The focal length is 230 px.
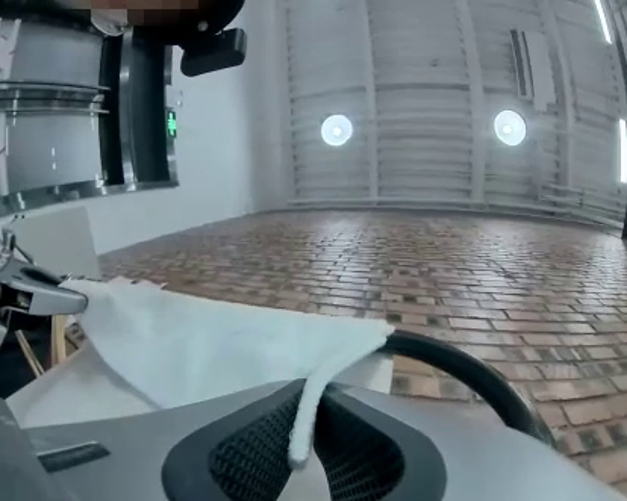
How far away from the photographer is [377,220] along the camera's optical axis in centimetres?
246.1

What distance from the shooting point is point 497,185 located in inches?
139.91

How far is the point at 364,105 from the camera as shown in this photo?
3.961m

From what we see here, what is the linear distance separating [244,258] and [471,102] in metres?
4.842

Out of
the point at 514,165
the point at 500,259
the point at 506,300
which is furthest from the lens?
the point at 514,165

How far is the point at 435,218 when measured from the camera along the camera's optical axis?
2.506m

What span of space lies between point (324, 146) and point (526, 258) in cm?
411.9

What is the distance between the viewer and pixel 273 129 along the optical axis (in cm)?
417.7

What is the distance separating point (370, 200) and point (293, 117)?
7.788ft

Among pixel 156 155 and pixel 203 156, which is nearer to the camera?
pixel 156 155

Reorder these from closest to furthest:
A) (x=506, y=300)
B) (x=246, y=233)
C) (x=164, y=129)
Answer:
(x=506, y=300), (x=246, y=233), (x=164, y=129)

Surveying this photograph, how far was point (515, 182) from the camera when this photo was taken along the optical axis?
11.199ft

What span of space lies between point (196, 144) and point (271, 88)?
7.769 feet

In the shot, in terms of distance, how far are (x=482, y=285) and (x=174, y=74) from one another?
12.049 ft

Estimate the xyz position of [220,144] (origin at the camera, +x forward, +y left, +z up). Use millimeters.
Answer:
(3156, 1398, 1607)

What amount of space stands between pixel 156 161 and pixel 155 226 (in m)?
0.763

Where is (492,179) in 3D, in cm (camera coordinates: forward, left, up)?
(356.3, -336.5, 138.1)

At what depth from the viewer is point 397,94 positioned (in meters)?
3.773

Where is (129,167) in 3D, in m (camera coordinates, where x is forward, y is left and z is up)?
(1.925, 1.891, 0.880)

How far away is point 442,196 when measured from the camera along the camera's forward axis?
399.1 cm

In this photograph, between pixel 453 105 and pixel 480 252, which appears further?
pixel 453 105

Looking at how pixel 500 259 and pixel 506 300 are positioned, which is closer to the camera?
pixel 506 300

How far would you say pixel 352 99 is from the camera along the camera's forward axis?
157.15 inches
